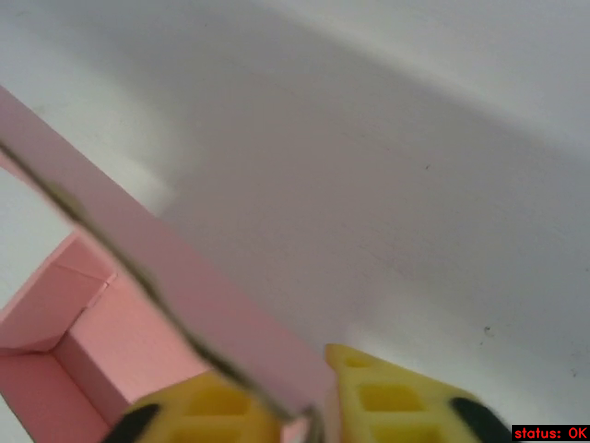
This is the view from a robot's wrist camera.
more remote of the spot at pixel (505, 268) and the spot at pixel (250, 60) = spot at pixel (250, 60)
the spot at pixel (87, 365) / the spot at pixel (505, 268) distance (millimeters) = 237
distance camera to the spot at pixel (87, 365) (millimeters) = 202
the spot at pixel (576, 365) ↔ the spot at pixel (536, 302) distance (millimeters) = 33
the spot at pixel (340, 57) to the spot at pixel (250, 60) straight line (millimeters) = 61
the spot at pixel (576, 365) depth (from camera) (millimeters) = 175
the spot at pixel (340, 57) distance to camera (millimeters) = 235
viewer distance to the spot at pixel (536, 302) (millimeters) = 184
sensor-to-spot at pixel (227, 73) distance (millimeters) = 245
